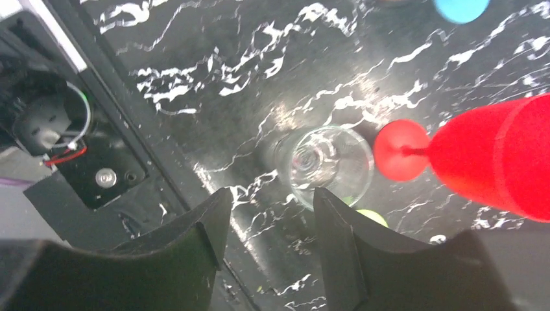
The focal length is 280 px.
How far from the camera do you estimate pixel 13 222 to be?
0.936 feet

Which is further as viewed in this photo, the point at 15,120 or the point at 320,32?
the point at 320,32

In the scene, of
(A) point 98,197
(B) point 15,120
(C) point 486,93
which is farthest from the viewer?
(C) point 486,93

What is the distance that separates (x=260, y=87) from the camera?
31.0 centimetres

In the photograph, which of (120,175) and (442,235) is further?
(442,235)

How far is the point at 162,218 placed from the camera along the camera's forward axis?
309mm

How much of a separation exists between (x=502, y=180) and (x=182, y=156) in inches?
10.90

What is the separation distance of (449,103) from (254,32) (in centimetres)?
25.1

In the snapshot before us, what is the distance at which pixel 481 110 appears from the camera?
0.21 metres

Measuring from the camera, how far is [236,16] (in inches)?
11.83

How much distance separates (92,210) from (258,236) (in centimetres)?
18.0

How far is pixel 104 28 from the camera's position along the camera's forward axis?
283 millimetres

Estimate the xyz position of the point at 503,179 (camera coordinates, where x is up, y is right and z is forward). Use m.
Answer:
(-0.013, 0.142, 0.173)

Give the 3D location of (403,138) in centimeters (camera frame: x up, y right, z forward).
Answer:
(2.3, 15.4, 33.6)

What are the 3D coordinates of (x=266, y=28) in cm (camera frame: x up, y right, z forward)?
(14.2, -0.9, 30.6)

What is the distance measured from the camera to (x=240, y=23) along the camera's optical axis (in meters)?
0.30

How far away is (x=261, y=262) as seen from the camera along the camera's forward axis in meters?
0.33

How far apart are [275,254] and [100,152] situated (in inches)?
8.72

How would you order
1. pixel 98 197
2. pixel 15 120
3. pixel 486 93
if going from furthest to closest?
1. pixel 486 93
2. pixel 98 197
3. pixel 15 120

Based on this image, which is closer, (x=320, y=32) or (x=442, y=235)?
(x=320, y=32)

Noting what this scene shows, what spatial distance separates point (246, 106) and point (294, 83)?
6.0cm

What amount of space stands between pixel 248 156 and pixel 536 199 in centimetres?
24.1

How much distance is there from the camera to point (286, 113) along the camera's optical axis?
1.040 ft
